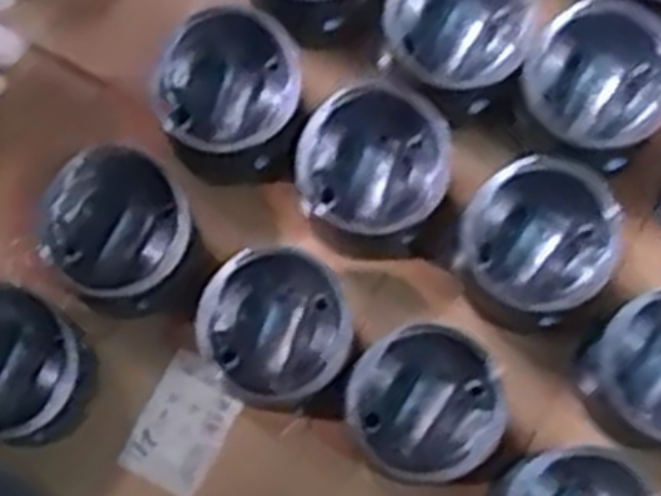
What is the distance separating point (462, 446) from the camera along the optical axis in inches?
24.87

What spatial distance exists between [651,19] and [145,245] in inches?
12.20

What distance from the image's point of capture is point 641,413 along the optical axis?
0.66 metres

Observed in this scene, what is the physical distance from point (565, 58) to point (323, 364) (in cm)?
22.4

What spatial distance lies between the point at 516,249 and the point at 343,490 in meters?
0.17

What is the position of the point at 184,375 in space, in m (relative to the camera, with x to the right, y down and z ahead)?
(-0.088, 0.076, 0.694)

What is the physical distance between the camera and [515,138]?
2.376 feet

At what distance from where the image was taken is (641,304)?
65.0 cm

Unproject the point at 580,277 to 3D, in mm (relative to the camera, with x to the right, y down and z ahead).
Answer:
(137, 17, 651)

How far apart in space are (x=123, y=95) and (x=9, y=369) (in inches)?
7.45

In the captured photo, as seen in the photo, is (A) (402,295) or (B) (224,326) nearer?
(B) (224,326)

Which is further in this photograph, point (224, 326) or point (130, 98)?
point (130, 98)

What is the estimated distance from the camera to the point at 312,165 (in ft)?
2.16

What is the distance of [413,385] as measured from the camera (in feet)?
2.15

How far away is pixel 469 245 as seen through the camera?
0.66 metres

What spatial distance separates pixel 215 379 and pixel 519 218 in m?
0.20

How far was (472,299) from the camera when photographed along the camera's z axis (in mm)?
711

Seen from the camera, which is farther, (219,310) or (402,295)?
(402,295)

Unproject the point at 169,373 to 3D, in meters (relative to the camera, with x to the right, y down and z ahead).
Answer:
(-0.097, 0.075, 0.694)

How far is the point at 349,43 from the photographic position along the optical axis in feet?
2.40

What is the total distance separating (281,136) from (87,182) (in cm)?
11.7
